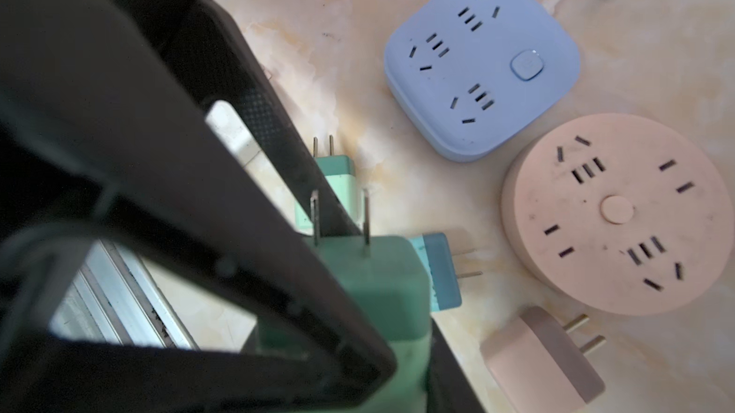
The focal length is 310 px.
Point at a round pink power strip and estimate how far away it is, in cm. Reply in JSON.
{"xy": [618, 215], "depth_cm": 16.7}
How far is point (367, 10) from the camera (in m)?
0.251
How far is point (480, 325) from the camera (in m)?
0.201
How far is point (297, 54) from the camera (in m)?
0.260
